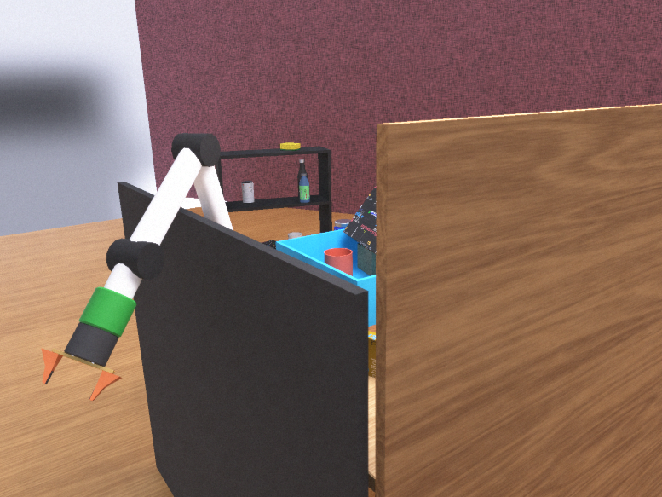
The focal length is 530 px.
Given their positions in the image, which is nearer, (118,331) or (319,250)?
(118,331)

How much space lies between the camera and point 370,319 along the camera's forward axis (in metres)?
1.23

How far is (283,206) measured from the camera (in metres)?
2.94

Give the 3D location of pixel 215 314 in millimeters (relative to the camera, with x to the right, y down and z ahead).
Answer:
(-231, 131, 1050)

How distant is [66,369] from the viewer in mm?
2420

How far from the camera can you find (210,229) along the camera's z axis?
985mm

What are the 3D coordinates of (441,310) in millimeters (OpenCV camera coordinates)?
(149, 84, 710)

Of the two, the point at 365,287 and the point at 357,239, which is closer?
the point at 365,287

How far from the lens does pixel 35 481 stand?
5.655 ft

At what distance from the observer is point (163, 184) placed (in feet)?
3.23

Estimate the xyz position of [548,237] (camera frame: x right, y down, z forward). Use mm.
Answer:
(340, -17, 823)

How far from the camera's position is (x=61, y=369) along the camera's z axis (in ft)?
7.94

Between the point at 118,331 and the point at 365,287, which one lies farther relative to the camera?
the point at 365,287

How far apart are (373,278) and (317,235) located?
401 millimetres

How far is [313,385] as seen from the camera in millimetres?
773

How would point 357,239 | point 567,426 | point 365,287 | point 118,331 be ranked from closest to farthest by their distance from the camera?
point 118,331 < point 567,426 < point 365,287 < point 357,239

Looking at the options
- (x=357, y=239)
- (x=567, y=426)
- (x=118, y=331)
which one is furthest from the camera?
(x=357, y=239)

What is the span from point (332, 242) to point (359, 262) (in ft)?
0.33

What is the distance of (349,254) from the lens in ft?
4.79

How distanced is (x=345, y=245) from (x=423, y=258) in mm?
970

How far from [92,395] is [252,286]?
12.00 inches

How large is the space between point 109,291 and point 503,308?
62.7cm

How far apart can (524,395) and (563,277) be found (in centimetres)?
21.0
